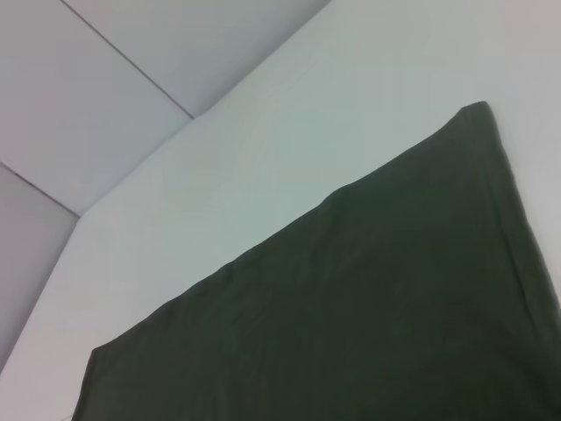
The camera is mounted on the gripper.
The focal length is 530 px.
**Check which of pixel x=149, y=62 and pixel x=474, y=223 is farther from the camera.**
pixel x=149, y=62

**Check which of pixel x=500, y=50 and pixel x=113, y=191 is farther from the camera.**
pixel x=113, y=191

**Check which of pixel x=469, y=289 and pixel x=121, y=37 is farther from the camera.**
pixel x=121, y=37

**How far is pixel x=270, y=58 from me, looking through this camera in centimetres? Number only.**
90.1

**How far is it from pixel x=121, y=37 over to pixel x=469, y=289 in centimetres? Number only.**
79.0

